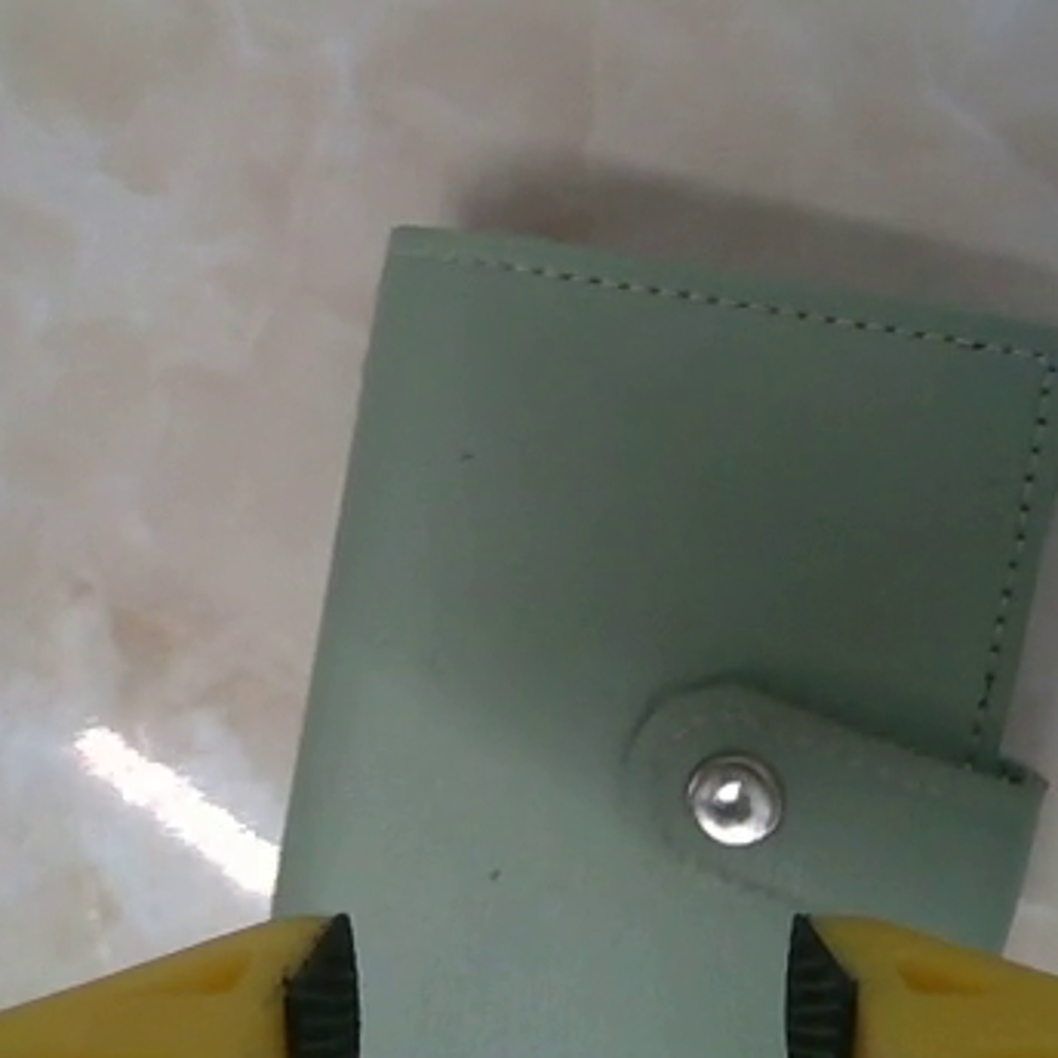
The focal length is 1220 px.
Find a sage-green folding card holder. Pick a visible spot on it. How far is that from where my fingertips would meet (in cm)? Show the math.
Where the fingertips would meet: pixel (574, 974), depth: about 9.3 cm
Sage-green folding card holder: pixel (678, 518), depth: about 12.6 cm
Forward = object depth - fingertip depth = 12.6 - 9.3 = 3.3 cm
Right of the fingertips: about 1.1 cm
Down from the fingertips: about -3.5 cm
Distance = sqrt(forward^2 + right^2 + down^2) = sqrt(3.3^2 + 1.1^2 + (-3.5)^2) = 4.9 cm
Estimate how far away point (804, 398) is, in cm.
12.4
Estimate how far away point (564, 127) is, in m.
0.142
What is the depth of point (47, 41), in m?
0.155
